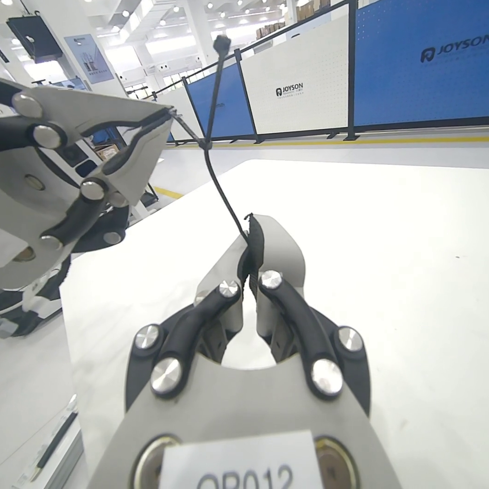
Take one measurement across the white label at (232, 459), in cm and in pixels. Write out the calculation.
Physical span ≈ 3.2 cm
Edge pixels: (163, 459), (316, 459)
Span in the image = 316 - 163 = 153 px
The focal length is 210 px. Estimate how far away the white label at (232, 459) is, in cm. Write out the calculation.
Distance = focal length × physical span / span in the image = 210 × 3.2 / 153 = 4.4 cm
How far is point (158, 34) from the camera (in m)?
4.159
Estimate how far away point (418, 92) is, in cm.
141.3
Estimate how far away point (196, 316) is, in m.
0.069
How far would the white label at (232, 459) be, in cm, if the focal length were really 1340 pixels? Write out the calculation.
Distance = focal length × physical span / span in the image = 1340 × 3.2 / 153 = 28.0 cm
